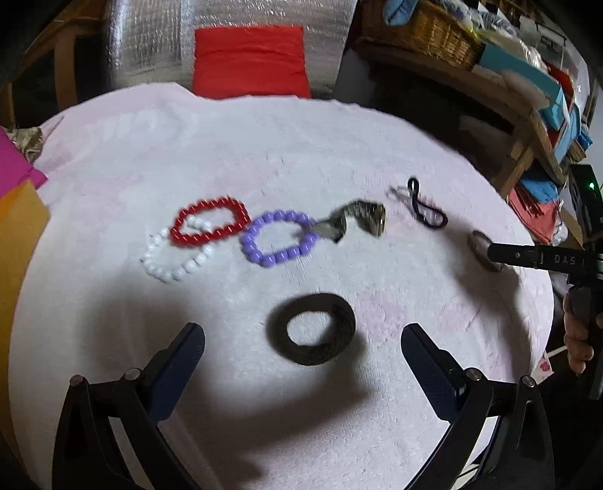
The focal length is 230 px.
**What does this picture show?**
It shows beaded bracelets, dark bands and a few other small items spread out on a white-covered table, with black gripper fingers reaching in from the bottom.

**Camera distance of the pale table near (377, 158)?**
About 29.6 cm.

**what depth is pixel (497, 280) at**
About 19.3 cm.

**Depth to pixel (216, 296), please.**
About 14.1 cm.

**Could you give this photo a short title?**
Bracelets and bands on a white tabletop

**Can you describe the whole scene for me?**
A rounded table with a white covering holds red, white and purple beaded bracelets, a dark ring-shaped band and a few other small items, with two black gripper fingers in the foreground. On the right, a hand holds another black device near a ring-like object at the table's edge. Behind the table are a red cushion against a shiny silver surface and a wooden piece of furniture piled with a wicker basket and assorted belongings.

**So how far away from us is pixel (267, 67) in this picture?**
About 56.5 cm.

